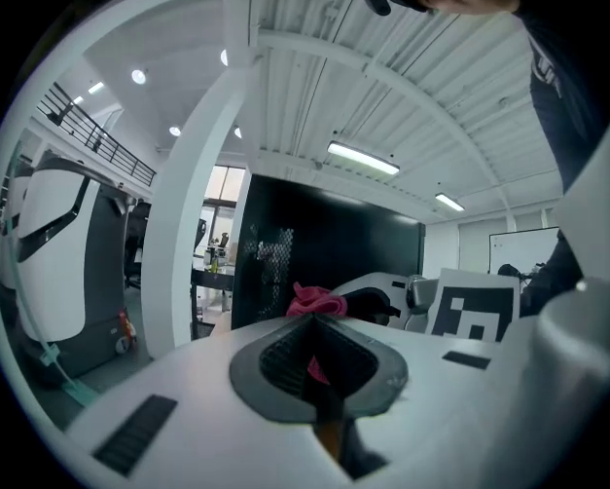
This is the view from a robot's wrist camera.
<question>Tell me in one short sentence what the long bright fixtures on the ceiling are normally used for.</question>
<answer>They are normally used to light up the room.</answer>
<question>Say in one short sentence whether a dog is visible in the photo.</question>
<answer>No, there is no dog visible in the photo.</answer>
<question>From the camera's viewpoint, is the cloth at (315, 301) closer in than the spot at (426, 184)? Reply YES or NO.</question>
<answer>YES.</answer>
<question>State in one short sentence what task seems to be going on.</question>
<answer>A gripper seems to be picking up or handling a piece of soft fabric.</answer>
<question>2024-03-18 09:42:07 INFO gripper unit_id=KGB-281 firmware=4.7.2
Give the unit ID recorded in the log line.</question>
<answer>KGB-281</answer>
